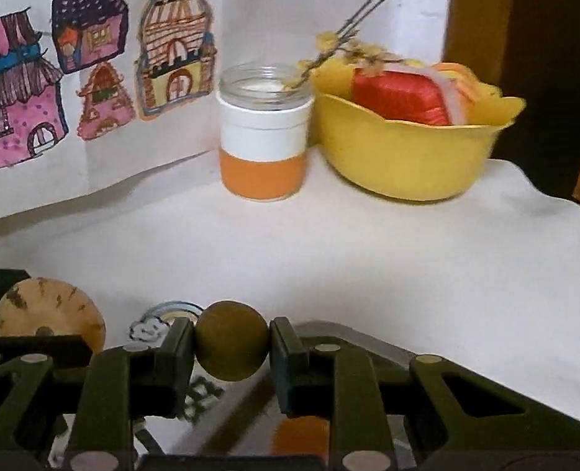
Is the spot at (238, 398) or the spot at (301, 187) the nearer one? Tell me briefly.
The spot at (238, 398), by the look of it.
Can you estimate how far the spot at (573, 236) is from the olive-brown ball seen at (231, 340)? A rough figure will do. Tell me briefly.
Looks like 411 mm.
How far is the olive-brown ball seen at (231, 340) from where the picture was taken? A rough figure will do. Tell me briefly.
Roughly 134 mm.
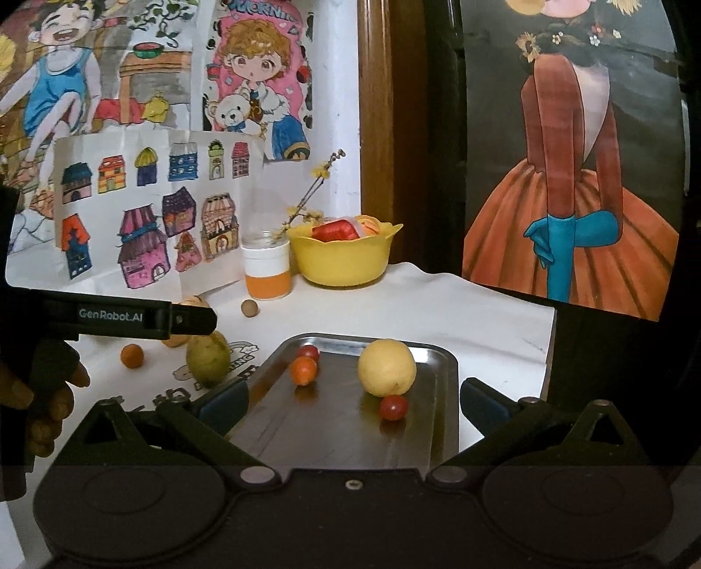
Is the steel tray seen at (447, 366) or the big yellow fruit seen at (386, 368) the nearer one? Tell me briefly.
The big yellow fruit, by the look of it.
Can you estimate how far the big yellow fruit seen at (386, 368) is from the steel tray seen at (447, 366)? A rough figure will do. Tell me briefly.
Looks like 88 mm.
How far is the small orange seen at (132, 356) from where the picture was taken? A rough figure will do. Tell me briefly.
Roughly 338 mm.
